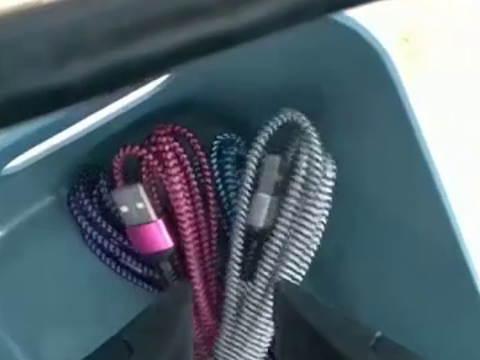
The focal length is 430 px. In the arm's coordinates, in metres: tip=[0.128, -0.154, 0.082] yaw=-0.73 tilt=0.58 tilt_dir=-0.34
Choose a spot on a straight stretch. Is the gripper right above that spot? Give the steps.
Straight stretch: pixel (234, 336)
Going straight down, the gripper lands at: (142, 262)
Offset right in the picture ~ 0.017 m
Offset up in the picture ~ -0.020 m
Picture right, in the arm's axes = (cos(yaw), sin(yaw)) = (cos(-0.73), sin(-0.73)) = (0.745, -0.667)
Picture up, in the arm's axes = (-sin(yaw), cos(yaw)) = (0.667, 0.745)
Move = offset right * picture right + offset up * picture up = 0.017 * (0.745, -0.667) + (-0.020) * (0.667, 0.745) = (-0.001, -0.026) m
Target = tip + move = (0.128, -0.154) + (-0.001, -0.026) = (0.127, -0.180) m
Distance to move = sqrt((-0.001)**2 + (-0.026)**2) = 0.026 m
Lined up (within 0.02 m)? 0.026 >= 0.02, so no
